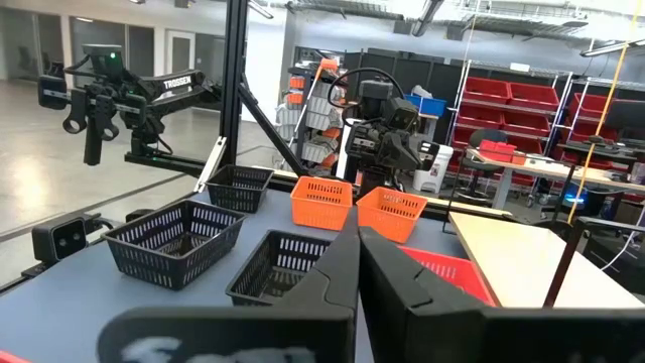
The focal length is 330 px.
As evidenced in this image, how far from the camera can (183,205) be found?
506 millimetres

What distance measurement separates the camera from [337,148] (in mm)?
2924

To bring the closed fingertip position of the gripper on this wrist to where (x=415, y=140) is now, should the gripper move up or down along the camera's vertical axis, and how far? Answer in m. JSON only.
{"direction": "up", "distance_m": 0.095}

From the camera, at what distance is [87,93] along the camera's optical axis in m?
0.632

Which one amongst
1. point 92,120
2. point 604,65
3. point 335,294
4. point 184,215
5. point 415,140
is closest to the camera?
point 335,294

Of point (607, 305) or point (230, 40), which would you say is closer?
point (607, 305)

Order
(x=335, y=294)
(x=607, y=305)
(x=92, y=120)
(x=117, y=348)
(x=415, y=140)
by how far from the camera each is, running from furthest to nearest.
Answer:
(x=92, y=120) > (x=415, y=140) > (x=607, y=305) > (x=335, y=294) > (x=117, y=348)

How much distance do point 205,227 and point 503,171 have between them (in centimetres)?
252.3

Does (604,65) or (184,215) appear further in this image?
(604,65)

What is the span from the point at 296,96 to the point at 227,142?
191.9cm

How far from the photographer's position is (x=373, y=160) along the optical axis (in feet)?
1.961

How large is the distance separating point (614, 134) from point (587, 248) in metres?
1.158

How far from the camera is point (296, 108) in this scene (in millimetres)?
2619

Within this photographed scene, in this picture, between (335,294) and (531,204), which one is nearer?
(335,294)

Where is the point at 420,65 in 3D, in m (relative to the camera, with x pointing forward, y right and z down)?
(3.759, 1.127, -1.368)

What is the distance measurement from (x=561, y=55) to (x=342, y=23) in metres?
2.752

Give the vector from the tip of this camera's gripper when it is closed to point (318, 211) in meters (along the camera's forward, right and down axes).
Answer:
(0.487, -0.019, 0.033)

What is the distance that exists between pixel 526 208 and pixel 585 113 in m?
1.197

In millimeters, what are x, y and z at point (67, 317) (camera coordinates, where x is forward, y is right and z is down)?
(317, -253, 132)

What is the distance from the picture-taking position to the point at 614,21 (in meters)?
3.682

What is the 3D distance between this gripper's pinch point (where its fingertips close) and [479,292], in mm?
330

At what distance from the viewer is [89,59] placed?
2.071ft

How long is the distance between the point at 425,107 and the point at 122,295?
3617 mm

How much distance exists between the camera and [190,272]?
0.389 m

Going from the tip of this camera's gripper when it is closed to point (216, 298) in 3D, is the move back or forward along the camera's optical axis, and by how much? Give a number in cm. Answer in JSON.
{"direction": "forward", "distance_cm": 26.2}

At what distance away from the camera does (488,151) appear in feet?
7.743

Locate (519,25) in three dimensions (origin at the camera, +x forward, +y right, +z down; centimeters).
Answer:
(394.2, 239.9, -192.6)
